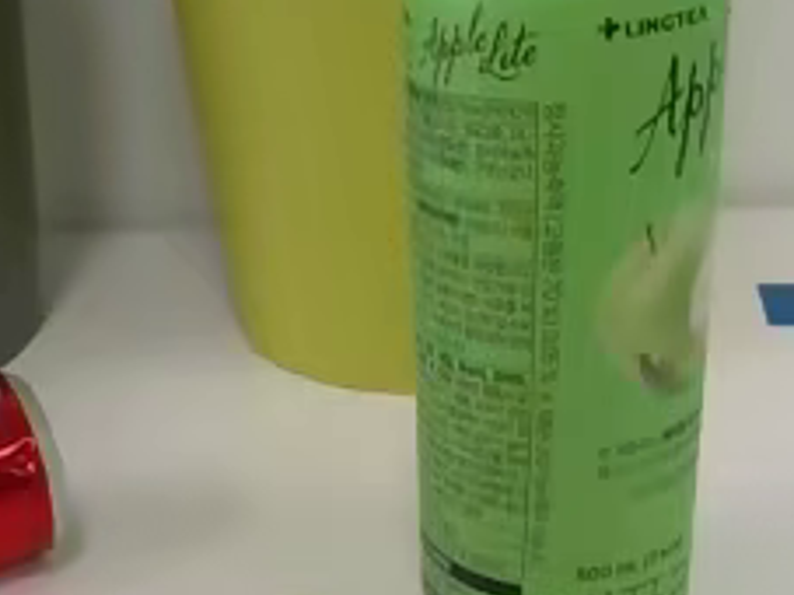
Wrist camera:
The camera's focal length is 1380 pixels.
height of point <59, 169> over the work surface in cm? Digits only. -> 2.9
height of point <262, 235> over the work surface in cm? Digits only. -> 5.0
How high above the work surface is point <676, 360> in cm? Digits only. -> 7.9
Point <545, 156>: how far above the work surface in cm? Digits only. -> 12.6
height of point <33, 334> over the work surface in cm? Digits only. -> 0.0
